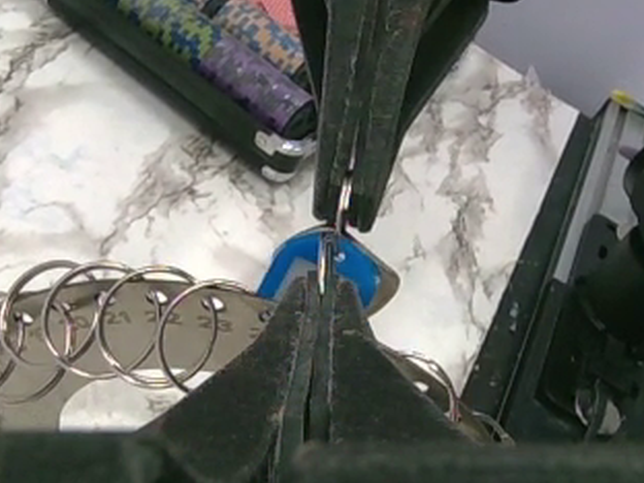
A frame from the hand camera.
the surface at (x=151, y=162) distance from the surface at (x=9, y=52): 11 centimeters
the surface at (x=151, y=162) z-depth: 47 centimeters
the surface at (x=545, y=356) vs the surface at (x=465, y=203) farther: The surface at (x=465, y=203)
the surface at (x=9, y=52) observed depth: 48 centimeters
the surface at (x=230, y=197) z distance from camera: 47 centimeters
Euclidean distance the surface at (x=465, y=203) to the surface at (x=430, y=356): 14 centimeters
